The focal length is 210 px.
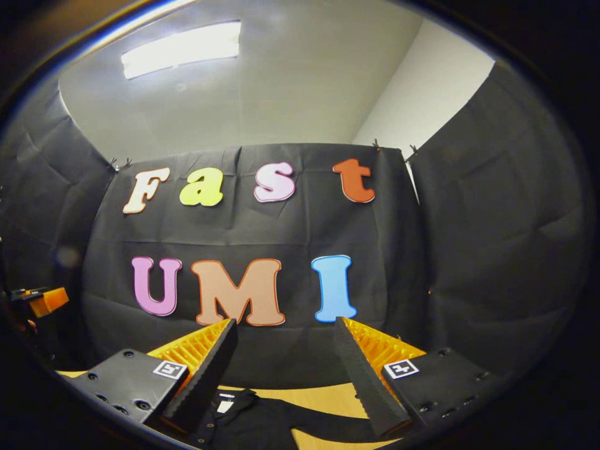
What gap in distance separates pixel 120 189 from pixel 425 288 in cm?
155.6

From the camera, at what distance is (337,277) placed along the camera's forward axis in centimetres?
69.8

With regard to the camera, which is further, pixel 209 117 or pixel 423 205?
pixel 209 117

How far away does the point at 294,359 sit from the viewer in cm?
57.4

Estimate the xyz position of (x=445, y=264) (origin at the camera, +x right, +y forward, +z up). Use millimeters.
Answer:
(611, 689, -162)

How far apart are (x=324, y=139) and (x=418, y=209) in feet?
5.042

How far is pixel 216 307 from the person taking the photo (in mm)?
593

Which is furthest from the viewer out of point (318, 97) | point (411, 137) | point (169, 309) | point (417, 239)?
point (318, 97)

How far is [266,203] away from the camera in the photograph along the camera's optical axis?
0.780m

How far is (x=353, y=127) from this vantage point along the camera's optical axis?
6.144 ft

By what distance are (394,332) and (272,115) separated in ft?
6.662

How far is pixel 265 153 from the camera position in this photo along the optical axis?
0.877 meters

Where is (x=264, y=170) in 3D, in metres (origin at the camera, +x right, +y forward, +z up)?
(-0.142, 0.828, 0.263)

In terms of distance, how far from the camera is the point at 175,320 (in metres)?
0.588

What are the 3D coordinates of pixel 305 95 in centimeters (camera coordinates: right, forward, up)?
(7.6, 147.9, 129.1)

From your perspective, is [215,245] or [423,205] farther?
[423,205]

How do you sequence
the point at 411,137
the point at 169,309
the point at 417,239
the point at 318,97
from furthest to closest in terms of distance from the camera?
the point at 318,97, the point at 411,137, the point at 417,239, the point at 169,309

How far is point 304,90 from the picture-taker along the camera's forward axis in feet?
4.667

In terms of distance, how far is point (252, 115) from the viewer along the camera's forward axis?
5.372ft

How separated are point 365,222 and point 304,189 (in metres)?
0.290

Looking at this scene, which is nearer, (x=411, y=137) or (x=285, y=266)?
(x=285, y=266)

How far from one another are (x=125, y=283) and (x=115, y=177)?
67.4cm

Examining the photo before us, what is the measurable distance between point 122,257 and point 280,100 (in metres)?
1.765
